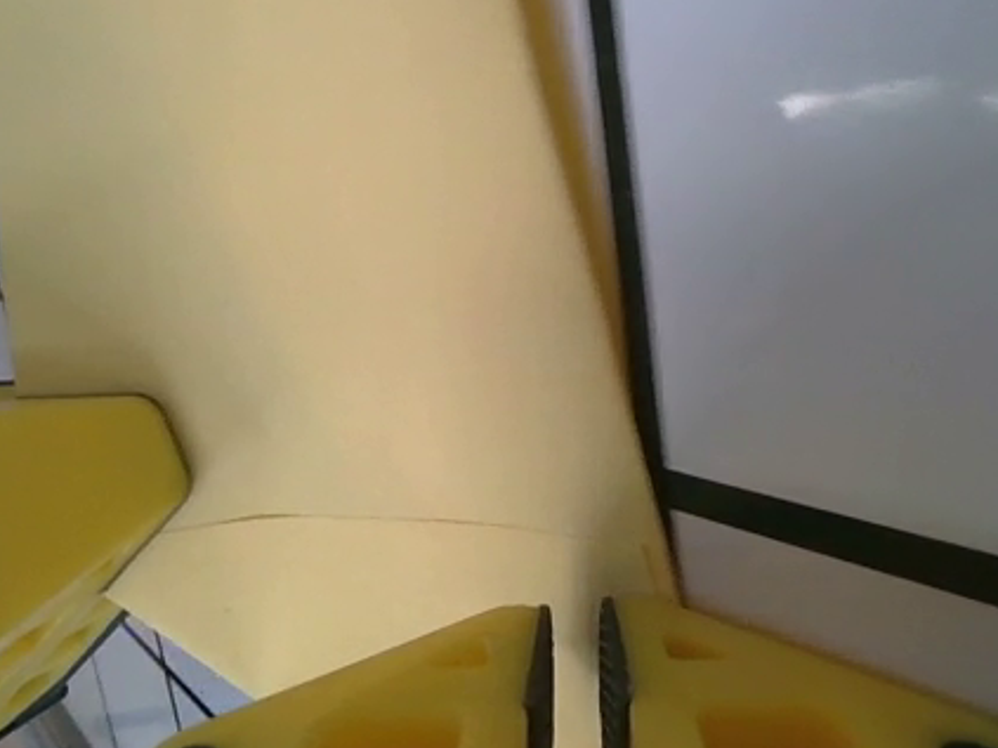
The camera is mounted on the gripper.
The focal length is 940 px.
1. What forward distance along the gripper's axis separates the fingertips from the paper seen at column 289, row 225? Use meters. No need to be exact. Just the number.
0.04
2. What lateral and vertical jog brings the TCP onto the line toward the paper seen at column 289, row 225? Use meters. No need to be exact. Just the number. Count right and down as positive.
-0.04, -0.03
